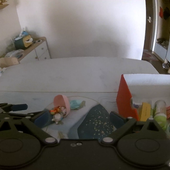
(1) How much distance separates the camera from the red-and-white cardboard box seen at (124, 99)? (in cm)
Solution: 23.3 centimetres
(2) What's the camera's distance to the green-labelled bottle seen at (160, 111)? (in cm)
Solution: 21.6 centimetres
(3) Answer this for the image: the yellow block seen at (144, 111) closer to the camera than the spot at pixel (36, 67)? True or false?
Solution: True
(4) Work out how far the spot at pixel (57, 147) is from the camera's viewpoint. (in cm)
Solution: 4.7 centimetres
